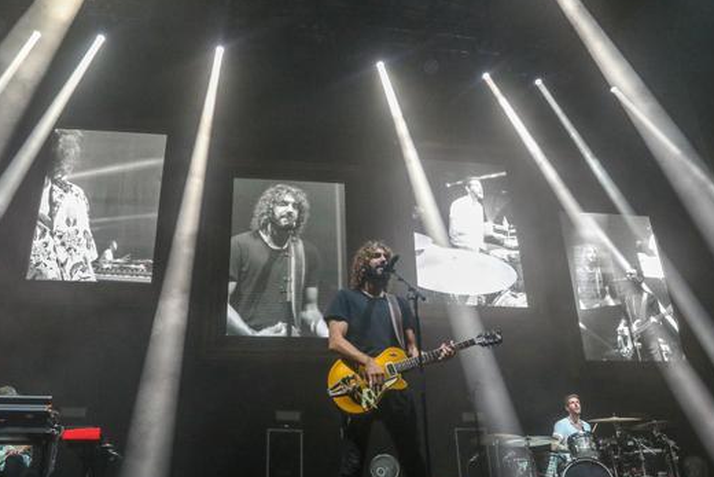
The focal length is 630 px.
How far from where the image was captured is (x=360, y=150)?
724 cm

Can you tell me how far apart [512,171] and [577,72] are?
4.73ft

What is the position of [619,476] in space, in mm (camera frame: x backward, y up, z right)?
(-5396, -2045, 2263)

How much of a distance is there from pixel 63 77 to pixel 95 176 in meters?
1.29

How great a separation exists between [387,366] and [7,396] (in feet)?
8.86

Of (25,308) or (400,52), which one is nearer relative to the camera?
(25,308)

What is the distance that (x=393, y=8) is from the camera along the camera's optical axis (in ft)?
22.5

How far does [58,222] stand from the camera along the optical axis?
20.1 ft

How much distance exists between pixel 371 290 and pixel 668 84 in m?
5.31

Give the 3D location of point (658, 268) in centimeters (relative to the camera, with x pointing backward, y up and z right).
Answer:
(-708, -34, 340)

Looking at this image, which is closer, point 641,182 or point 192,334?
point 192,334

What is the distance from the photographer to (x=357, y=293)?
11.0 ft

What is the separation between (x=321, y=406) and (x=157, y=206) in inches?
104

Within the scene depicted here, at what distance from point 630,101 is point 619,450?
4027 mm

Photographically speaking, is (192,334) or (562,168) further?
(562,168)

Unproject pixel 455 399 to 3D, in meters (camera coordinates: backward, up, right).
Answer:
(-6.38, -1.64, 1.00)

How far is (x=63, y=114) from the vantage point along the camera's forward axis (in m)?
6.67

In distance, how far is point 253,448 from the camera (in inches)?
229

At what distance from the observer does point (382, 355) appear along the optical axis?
3.14 meters

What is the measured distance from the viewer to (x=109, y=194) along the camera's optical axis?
6328 mm

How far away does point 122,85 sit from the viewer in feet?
22.8
